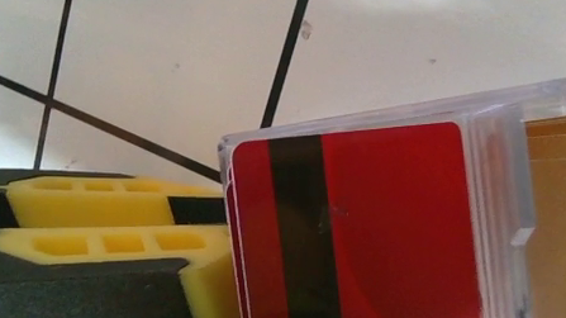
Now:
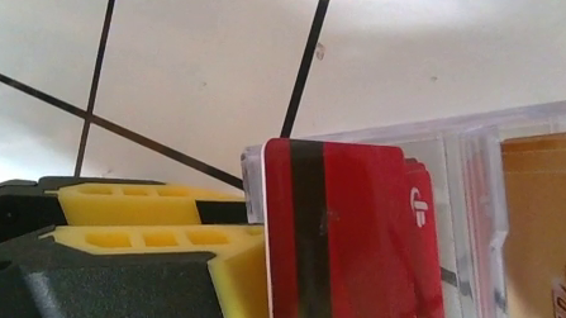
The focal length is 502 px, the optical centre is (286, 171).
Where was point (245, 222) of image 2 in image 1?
[223, 221]
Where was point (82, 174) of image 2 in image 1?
[42, 165]
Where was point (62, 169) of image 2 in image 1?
[22, 159]
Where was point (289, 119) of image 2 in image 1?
[271, 104]
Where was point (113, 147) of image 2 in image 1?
[77, 136]
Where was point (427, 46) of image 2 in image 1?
[424, 23]
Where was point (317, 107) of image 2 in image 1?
[302, 91]
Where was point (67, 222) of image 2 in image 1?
[17, 222]
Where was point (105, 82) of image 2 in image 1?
[68, 65]
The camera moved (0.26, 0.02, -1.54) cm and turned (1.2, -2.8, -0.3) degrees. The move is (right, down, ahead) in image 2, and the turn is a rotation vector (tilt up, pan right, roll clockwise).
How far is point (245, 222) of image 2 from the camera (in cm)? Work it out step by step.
In image 1: (223, 221)
Lens distortion: small
Without the rotation = (223, 221) rotated by (-1.2, 2.8, 0.3) degrees = (247, 231)
Parallax in y = 231 − 222 = 9 px, too small to triangulate
Estimated depth ≈ 16.2 cm
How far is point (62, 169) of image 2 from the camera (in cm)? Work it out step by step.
In image 1: (22, 159)
Lens distortion: small
Without the rotation = (22, 159) rotated by (-1.2, 2.8, 0.3) degrees = (53, 168)
Parallax in x = 53 − 62 = -9 px, too small to triangulate
Estimated depth ≈ 24.0 cm
